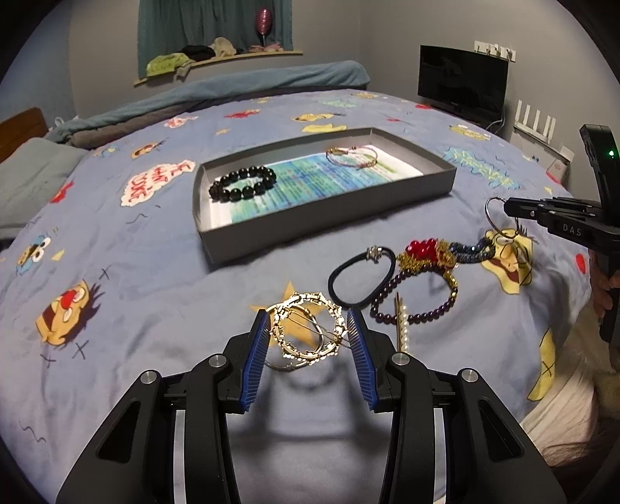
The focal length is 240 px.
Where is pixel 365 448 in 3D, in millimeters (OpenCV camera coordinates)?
(32, 110, 101)

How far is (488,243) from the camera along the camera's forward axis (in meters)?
0.205

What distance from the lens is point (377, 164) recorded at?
328 mm

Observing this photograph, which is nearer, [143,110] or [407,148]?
[407,148]

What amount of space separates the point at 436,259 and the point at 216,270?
18.7 cm

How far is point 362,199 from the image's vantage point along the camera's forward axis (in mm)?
212

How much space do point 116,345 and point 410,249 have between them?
25.5 centimetres

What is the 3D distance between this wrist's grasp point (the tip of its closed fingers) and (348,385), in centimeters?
5.1

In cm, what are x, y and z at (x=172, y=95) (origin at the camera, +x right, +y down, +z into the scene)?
(-65.7, -76.8, 80.4)

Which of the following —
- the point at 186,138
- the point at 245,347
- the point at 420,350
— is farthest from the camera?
the point at 186,138

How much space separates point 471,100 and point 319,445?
69.35 inches

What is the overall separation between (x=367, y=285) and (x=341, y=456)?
0.123m

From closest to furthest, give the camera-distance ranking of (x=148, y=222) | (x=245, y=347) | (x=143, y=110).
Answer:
(x=245, y=347) < (x=148, y=222) < (x=143, y=110)

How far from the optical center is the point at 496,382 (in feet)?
0.372

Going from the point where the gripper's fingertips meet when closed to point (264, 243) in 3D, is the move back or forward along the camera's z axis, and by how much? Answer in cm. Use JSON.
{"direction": "forward", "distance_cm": 7.0}

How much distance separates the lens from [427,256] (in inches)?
7.15

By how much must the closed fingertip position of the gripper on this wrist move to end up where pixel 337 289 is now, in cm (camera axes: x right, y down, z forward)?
(2.1, -1.0, 4.5)

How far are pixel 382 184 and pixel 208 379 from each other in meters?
0.206

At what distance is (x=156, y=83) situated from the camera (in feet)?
4.506

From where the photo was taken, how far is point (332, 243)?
207mm

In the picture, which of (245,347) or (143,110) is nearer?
(245,347)

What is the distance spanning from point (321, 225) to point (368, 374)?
0.157 m

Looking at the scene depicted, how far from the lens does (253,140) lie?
44.4cm

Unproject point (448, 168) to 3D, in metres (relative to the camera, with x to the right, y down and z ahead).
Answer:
(0.177, -0.112, 0.252)

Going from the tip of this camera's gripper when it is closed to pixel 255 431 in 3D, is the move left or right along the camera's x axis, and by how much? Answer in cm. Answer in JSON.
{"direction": "left", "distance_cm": 3.1}

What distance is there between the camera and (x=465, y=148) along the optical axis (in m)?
0.413

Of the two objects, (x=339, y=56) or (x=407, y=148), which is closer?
(x=407, y=148)
